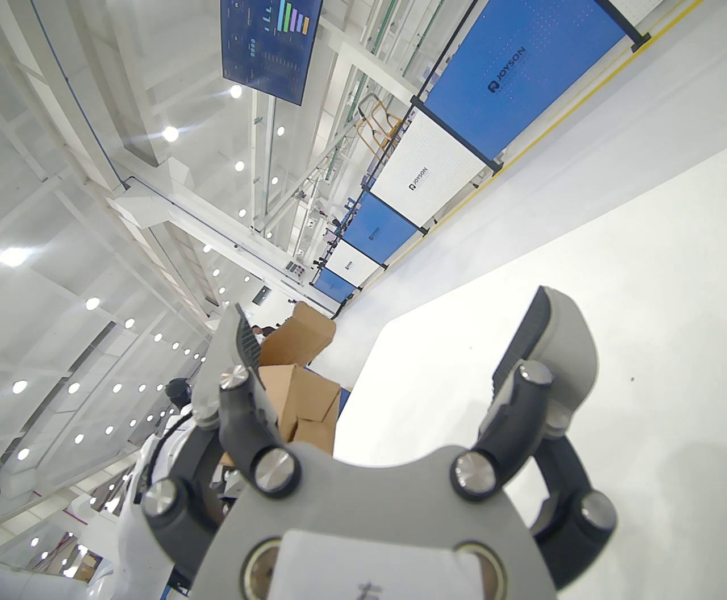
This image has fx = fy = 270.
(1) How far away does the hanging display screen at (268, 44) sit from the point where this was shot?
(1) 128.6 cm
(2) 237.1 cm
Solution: (2) 237.1 cm
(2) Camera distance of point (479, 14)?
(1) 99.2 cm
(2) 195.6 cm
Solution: (2) 195.6 cm
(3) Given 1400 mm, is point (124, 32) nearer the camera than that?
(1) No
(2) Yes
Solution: (1) No
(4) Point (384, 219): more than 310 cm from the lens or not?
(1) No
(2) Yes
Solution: (2) Yes
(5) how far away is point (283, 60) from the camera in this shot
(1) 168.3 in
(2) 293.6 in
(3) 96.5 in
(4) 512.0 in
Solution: (3) 96.5 in
